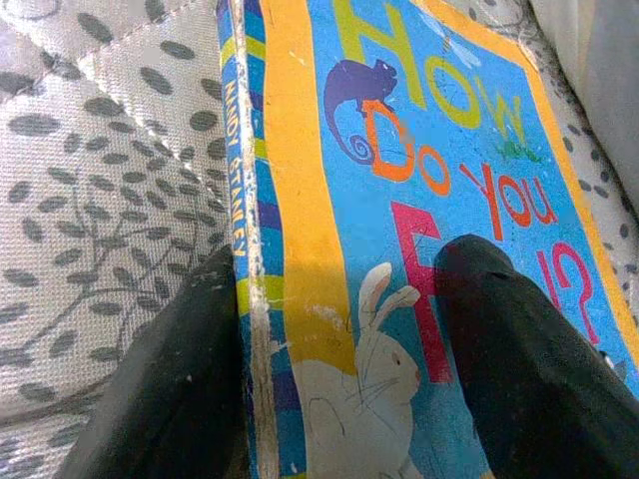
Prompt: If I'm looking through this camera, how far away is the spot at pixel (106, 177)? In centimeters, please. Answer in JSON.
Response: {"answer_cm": 8.7}

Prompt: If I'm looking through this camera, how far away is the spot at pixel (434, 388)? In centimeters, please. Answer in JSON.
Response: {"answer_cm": 9.3}

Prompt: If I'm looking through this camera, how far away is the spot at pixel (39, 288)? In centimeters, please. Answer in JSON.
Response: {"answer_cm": 7.5}

